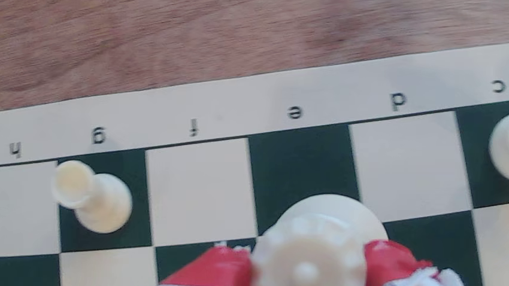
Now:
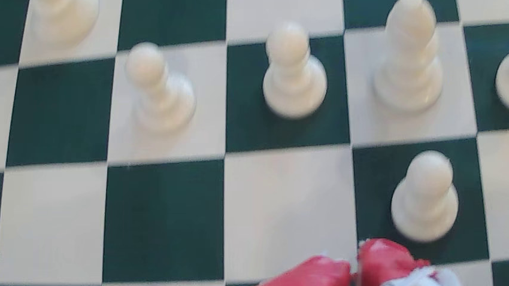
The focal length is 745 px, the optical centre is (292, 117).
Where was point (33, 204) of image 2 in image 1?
out of view
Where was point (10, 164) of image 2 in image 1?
out of view
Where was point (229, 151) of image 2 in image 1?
out of view
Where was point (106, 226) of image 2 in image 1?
out of view
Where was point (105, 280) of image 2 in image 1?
out of view
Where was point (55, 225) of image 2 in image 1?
out of view
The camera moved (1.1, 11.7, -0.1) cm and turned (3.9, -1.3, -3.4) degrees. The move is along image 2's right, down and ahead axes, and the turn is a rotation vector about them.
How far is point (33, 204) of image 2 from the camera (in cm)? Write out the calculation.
Match in image 1: out of view, so can't triangulate
Depth ≈ 22.0 cm
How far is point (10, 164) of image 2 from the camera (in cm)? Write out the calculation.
Match in image 1: out of view, so can't triangulate
Depth ≈ 22.7 cm
